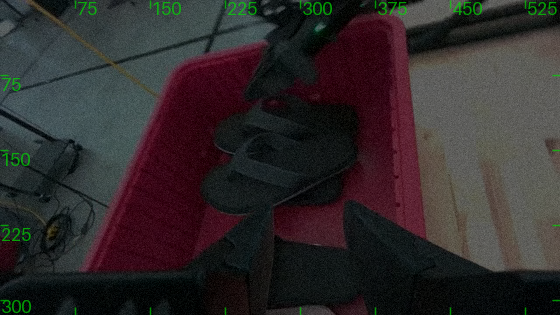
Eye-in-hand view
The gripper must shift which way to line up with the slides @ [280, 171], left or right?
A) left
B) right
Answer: A
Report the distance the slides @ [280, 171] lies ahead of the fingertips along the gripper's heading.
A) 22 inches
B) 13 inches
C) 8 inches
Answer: B
